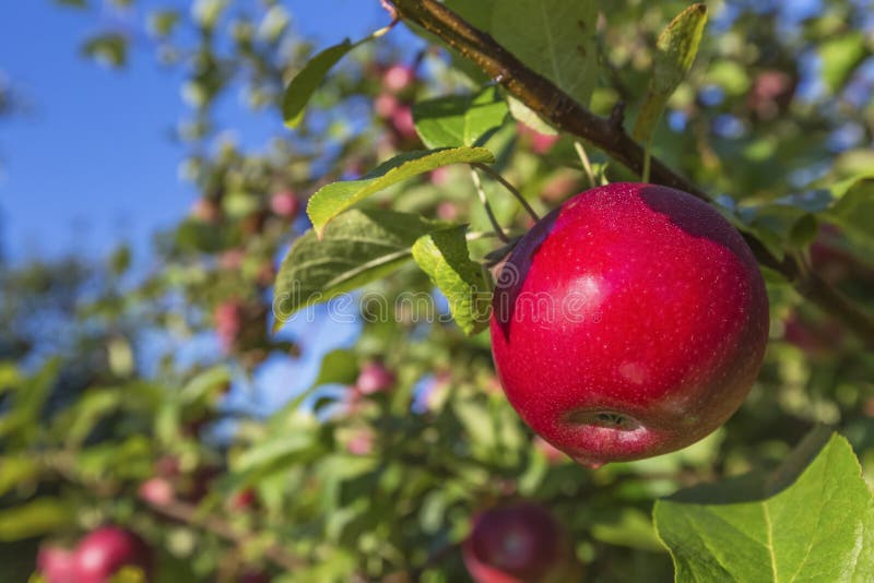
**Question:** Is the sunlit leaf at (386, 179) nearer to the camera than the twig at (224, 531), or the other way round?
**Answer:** the sunlit leaf

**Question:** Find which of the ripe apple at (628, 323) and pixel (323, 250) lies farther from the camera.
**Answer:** pixel (323, 250)

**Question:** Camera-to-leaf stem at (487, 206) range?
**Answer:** 0.303 m

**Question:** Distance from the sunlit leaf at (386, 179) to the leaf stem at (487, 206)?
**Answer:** 0.072 m

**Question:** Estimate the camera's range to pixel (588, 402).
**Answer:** 0.258 m

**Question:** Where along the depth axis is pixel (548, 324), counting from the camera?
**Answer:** 0.256 m

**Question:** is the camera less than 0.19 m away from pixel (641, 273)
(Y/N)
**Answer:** N

